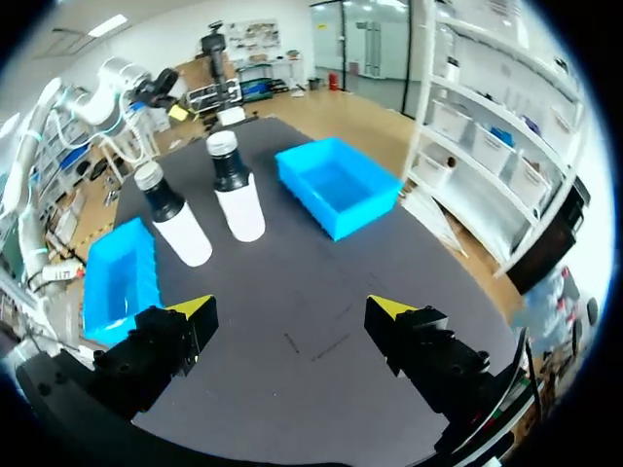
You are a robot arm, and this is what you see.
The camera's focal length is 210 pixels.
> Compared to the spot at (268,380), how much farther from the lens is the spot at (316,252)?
Something like 13.4 centimeters.
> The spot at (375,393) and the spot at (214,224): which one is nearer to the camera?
It's the spot at (375,393).
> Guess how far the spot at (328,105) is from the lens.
Looks like 284.9 centimeters.
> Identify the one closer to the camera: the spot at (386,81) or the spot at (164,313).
Going with the spot at (164,313).
